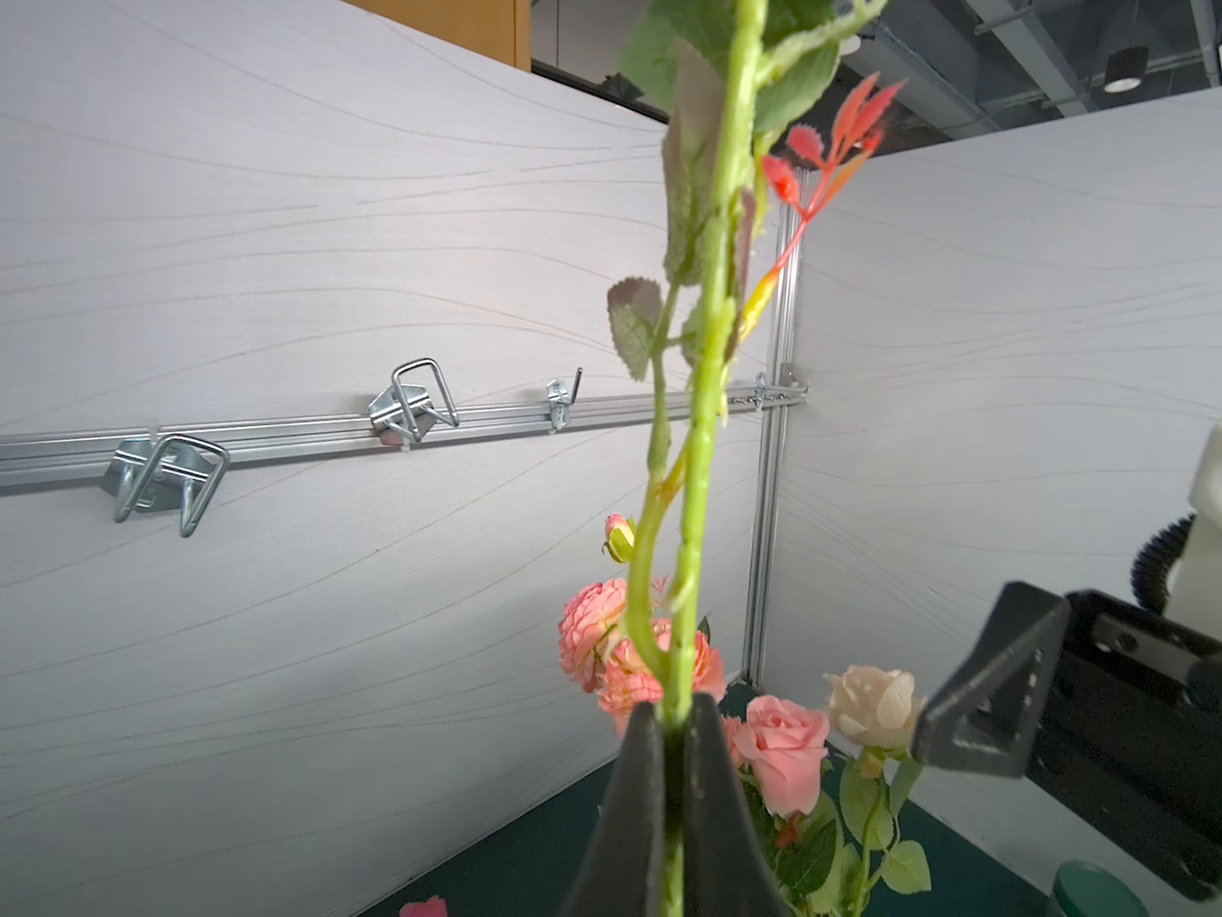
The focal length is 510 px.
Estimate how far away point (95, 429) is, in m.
0.41
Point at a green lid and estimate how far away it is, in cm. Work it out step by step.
Location: (1086, 883)
Edges: (1053, 888), (1128, 888)
Span in pixels = 1128 − 1053 = 75 px
Actual span ≈ 8.1 cm
Depth = focal length × actual span ÷ span in pixels = 510 × 8.1 ÷ 75 = 55.1 cm
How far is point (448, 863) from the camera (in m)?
0.68
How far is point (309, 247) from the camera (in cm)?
48.2
